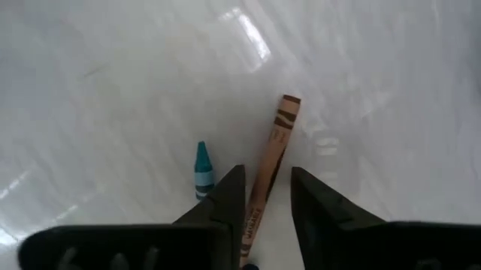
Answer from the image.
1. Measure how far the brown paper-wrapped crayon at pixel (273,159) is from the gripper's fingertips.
~0.8 inches
